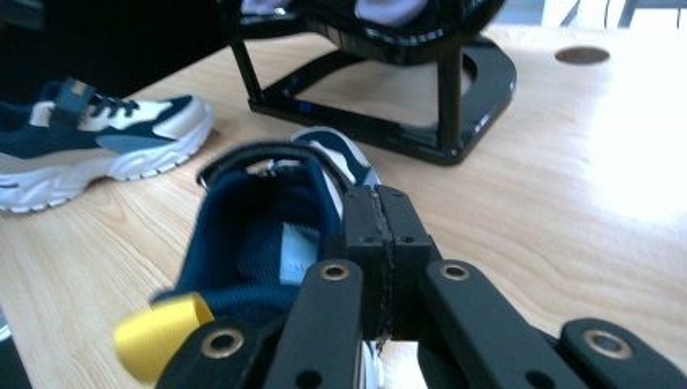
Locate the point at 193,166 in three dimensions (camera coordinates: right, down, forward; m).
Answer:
(-0.151, -0.028, 0.356)

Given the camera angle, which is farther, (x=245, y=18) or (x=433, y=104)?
(x=433, y=104)

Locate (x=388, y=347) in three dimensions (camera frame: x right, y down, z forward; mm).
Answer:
(24, 81, 184)

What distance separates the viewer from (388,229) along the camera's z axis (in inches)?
3.29

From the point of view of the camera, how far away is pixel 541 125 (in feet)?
0.980

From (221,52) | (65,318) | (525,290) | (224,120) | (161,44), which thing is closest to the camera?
(525,290)

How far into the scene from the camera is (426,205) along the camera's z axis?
0.837ft

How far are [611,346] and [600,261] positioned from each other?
178 mm

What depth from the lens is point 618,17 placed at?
4.797 ft

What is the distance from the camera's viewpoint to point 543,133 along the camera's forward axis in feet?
0.951

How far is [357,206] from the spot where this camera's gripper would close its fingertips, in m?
0.019

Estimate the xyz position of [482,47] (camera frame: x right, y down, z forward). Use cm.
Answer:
(16.1, -16.8, 40.3)

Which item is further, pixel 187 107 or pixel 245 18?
pixel 187 107

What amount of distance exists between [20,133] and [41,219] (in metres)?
0.083

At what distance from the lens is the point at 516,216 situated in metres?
0.232

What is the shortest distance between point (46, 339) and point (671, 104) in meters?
0.497

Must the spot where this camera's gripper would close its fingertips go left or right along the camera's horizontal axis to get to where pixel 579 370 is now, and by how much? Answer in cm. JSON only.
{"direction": "right", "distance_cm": 2.6}

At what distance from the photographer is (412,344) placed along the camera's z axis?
0.600 ft

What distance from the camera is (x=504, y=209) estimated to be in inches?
9.37

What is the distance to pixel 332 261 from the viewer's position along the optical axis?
73mm

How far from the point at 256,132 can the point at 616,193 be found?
1.052 ft

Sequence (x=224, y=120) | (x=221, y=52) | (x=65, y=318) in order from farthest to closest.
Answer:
(x=221, y=52)
(x=224, y=120)
(x=65, y=318)

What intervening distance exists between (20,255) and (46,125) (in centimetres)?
11.4

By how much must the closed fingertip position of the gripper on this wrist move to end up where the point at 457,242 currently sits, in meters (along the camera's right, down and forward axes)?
(0.065, 0.025, 0.113)

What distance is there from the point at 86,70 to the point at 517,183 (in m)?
1.066

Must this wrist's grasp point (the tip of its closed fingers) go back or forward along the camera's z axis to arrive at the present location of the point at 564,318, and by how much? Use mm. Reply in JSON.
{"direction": "forward", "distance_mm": 65}

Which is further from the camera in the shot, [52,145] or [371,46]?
[52,145]
